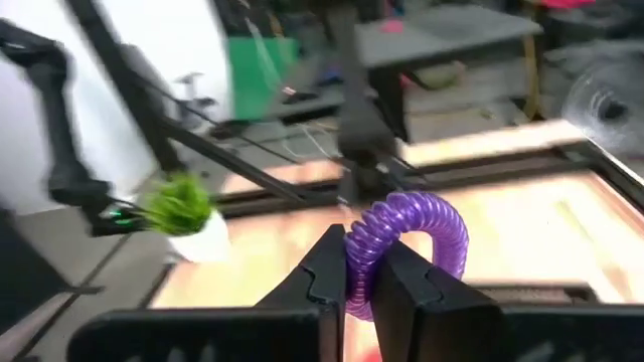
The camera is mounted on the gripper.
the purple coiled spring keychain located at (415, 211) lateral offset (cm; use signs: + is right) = 1.2
